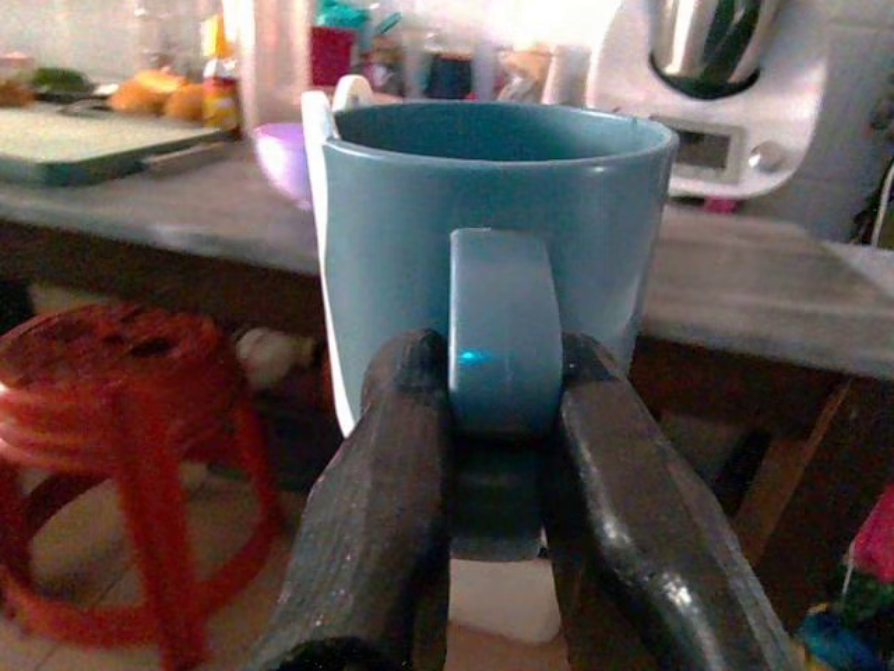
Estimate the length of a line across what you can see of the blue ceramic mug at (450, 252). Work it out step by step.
Physical span ≈ 7.2 cm
Endpoints: (320, 255), (651, 249)
Span in pixels = √((651 − 320)² + (255 − 249)²) = 331 px
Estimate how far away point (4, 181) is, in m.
0.523
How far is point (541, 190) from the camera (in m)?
0.096
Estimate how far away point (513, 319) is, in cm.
7.7
